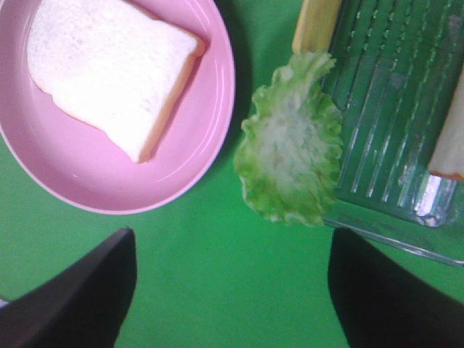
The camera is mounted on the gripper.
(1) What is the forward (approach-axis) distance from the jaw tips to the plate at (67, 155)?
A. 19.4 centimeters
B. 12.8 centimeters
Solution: A
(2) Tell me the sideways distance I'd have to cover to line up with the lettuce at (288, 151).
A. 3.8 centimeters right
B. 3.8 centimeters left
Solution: A
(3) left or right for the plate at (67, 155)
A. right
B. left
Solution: B
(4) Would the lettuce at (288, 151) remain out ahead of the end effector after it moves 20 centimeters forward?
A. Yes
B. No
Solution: B
